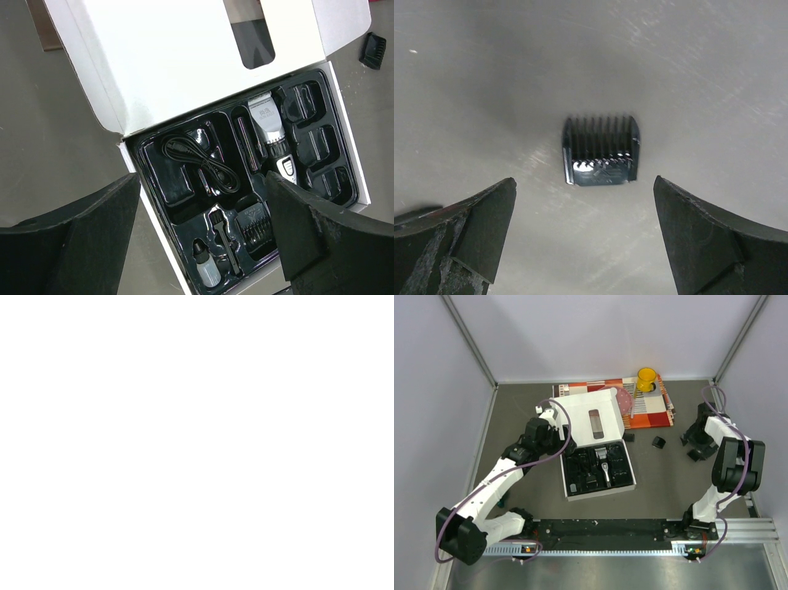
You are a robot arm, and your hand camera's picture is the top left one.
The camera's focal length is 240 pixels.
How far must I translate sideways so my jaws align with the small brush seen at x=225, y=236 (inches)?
Estimate: 1.0 in to the right.

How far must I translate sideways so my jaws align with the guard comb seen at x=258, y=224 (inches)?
Estimate: 2.7 in to the right.

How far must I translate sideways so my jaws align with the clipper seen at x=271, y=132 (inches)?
Estimate: 3.2 in to the right.

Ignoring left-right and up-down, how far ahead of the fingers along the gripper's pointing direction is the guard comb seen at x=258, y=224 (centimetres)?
3.4 cm along the approach axis.

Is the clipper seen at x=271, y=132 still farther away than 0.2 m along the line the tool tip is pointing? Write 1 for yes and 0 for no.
0

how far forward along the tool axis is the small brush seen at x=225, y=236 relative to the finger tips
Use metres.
Estimated 0.015 m.

